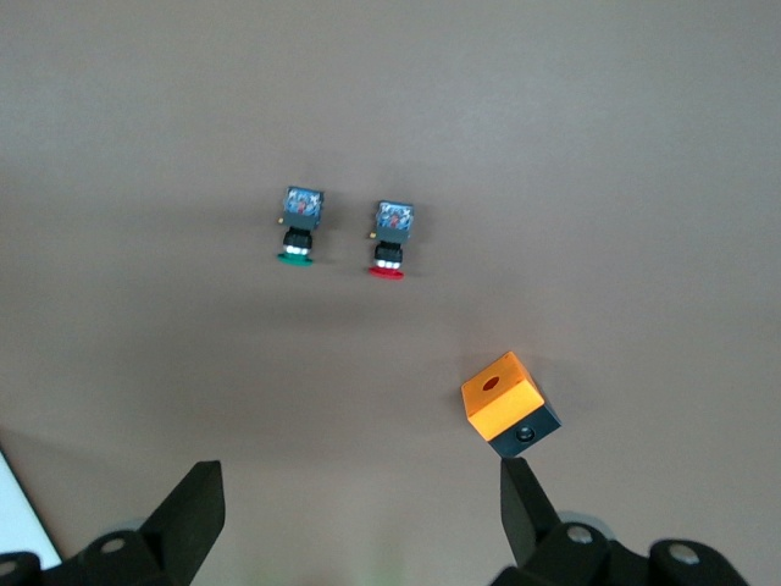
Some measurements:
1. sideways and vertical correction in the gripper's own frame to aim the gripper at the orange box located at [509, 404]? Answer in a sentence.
Aligning the claw with the orange box located at [509, 404] in the end effector's frame takes 12.9cm right and 8.5cm down.
